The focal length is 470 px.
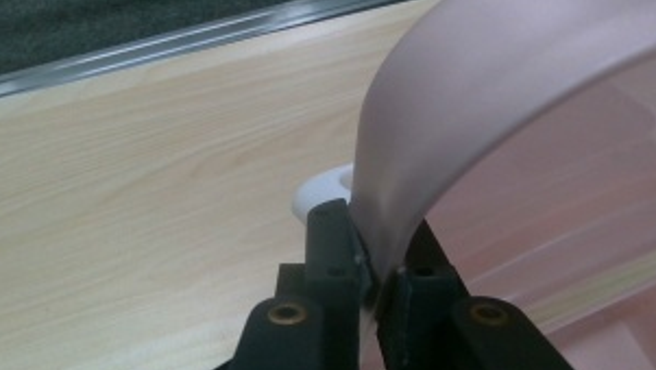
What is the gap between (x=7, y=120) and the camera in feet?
1.173

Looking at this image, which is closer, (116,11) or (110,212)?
(110,212)

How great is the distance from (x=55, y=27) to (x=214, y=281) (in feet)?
3.832

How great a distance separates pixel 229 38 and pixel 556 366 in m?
1.238

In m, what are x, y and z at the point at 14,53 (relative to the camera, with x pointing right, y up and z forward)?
(-0.775, 0.325, 1.158)

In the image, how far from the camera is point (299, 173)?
1.173 ft

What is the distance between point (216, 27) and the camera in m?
1.219

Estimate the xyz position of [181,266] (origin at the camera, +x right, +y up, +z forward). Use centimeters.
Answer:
(-10.1, -5.6, 32.1)

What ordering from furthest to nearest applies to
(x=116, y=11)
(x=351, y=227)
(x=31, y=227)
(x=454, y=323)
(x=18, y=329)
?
(x=116, y=11)
(x=31, y=227)
(x=18, y=329)
(x=351, y=227)
(x=454, y=323)

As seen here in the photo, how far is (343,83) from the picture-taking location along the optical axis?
0.396 m

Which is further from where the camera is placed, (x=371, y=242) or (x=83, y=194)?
(x=83, y=194)

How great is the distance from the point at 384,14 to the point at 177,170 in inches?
9.07

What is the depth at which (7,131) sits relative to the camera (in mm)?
354

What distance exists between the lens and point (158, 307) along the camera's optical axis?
30.8 centimetres

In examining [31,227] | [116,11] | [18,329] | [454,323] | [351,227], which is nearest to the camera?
[454,323]

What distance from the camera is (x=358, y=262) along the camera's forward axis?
3.42 inches

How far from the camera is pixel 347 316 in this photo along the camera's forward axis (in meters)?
0.078

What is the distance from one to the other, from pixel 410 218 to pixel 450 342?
0.068ft

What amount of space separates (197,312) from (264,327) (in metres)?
0.261

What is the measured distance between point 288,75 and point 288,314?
34.3 cm

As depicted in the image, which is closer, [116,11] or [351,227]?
[351,227]

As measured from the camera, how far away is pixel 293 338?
6.6cm

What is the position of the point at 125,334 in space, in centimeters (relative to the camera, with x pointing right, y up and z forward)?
(-13.2, -9.7, 29.9)
